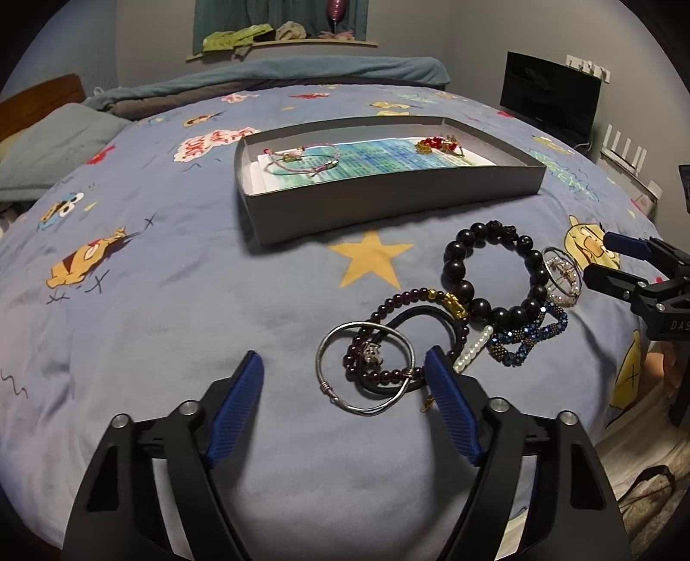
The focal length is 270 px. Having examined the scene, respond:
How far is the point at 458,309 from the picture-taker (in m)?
0.14

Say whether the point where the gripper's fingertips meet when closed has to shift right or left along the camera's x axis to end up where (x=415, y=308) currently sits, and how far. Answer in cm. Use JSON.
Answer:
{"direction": "right", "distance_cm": 3.9}

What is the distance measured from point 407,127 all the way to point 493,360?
1.065ft

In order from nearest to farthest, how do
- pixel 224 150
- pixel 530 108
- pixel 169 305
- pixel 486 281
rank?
pixel 169 305 < pixel 486 281 < pixel 224 150 < pixel 530 108

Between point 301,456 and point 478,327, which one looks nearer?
point 301,456

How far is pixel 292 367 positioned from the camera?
11.9 centimetres

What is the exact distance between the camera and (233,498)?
7.5 cm

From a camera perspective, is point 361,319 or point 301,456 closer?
point 301,456

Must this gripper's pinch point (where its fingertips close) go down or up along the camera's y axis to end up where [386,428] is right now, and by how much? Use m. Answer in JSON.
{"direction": "down", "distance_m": 0.028}

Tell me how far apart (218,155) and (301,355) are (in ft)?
1.02

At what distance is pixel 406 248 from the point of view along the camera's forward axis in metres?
0.17

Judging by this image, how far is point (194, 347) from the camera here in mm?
116

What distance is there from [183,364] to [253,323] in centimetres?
4.3

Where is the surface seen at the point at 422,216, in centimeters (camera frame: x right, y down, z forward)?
(5.7, -5.0, 18.5)

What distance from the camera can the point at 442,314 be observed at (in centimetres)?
14.1

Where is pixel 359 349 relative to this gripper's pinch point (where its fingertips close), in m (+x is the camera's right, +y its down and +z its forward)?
(0.007, -0.004, -0.004)

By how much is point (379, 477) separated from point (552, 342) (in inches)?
5.26

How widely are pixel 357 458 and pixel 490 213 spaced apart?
0.658 ft

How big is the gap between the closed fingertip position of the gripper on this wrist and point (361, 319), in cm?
2.0

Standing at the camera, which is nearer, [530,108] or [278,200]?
[278,200]

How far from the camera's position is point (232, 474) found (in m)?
0.08

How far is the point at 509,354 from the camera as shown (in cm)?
12.4

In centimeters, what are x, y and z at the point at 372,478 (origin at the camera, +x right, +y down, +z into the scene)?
(1.1, 7.9, 8.8)

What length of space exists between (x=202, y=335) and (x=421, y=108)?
68.6cm

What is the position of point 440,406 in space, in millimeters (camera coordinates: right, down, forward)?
(37, 47, 91)

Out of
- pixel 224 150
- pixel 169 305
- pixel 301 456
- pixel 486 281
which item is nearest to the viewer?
pixel 301 456

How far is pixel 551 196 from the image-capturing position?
8.65 inches
